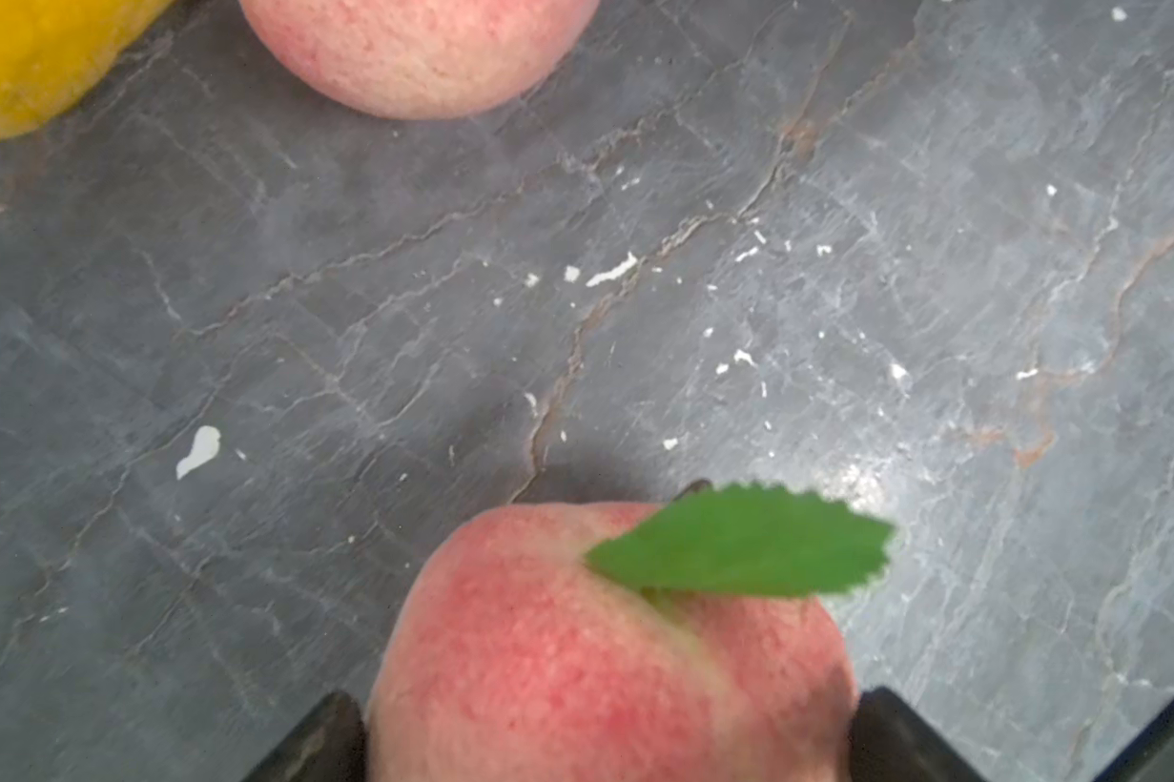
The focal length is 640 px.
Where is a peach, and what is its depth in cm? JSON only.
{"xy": [606, 736], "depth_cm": 7.7}
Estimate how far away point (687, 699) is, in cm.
8.1
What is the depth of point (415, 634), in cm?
9.3
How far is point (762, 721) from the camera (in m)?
0.085
